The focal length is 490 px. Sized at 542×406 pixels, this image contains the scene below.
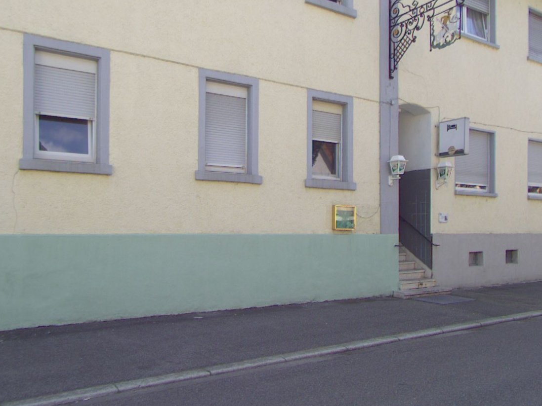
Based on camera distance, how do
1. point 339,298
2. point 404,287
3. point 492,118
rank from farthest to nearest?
1. point 492,118
2. point 404,287
3. point 339,298

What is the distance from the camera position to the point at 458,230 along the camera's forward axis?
12085 mm

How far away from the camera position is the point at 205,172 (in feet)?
26.2

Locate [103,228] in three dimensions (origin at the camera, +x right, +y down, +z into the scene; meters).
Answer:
(-2.49, 0.36, 7.02)

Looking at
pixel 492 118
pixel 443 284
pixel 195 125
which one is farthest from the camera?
pixel 492 118

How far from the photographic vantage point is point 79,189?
22.4ft

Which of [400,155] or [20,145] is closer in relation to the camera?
[20,145]

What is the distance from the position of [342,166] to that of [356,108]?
4.04 ft

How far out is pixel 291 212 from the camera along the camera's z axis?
29.7 feet

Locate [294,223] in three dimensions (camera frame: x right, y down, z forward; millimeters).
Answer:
(412, 368, 9115)

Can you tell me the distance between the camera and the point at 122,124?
7.21 metres

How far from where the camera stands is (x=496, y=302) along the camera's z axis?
9623 millimetres

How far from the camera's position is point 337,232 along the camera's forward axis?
382 inches

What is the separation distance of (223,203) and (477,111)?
7.73m

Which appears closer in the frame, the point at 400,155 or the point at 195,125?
the point at 195,125

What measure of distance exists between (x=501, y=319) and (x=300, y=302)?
3.29 metres

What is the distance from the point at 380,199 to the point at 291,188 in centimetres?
234

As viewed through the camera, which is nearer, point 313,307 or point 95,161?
point 95,161

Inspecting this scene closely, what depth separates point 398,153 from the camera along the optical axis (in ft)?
34.0

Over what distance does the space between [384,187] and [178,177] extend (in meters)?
4.76

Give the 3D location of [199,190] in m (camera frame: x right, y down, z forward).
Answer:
(-1.20, -0.21, 7.96)

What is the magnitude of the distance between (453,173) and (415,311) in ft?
16.4

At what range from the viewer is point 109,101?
23.4ft
